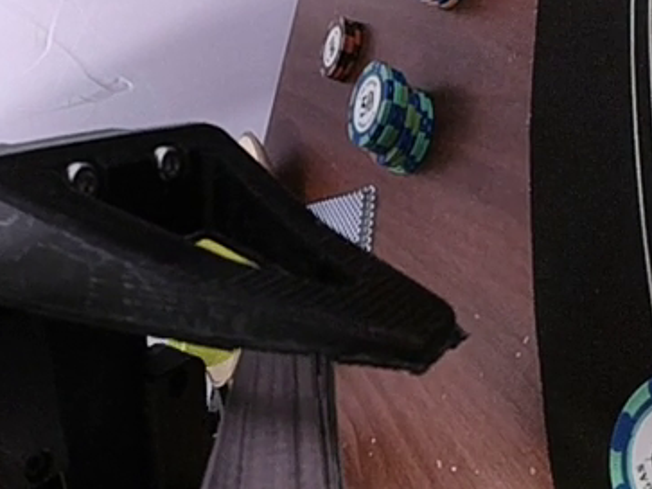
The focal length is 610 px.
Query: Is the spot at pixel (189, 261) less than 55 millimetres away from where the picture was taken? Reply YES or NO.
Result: NO.
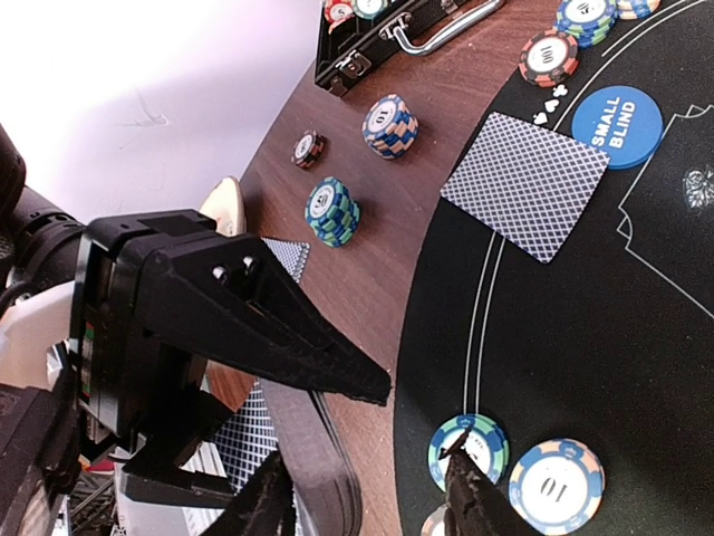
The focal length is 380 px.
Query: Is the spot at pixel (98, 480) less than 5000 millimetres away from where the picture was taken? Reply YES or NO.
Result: YES.
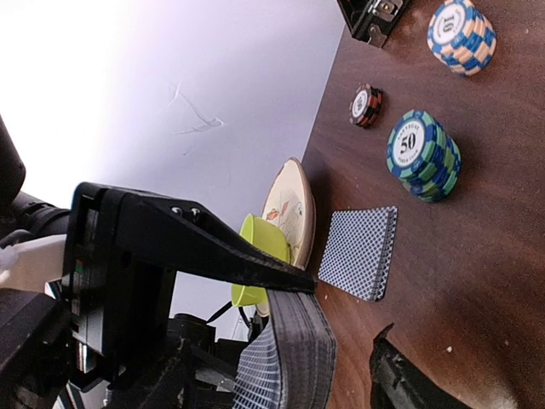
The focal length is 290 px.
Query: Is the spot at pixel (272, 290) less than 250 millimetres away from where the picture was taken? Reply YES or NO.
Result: YES.
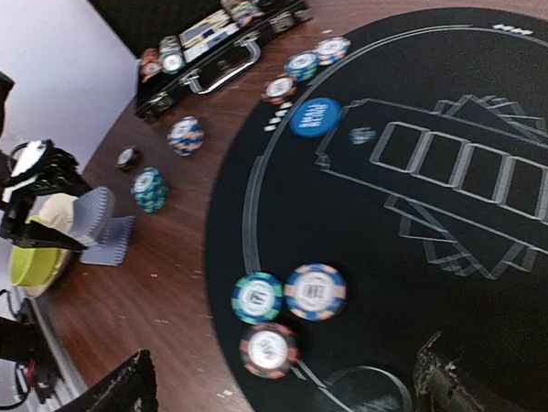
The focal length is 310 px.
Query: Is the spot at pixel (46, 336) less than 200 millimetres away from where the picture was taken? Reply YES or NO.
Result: NO.
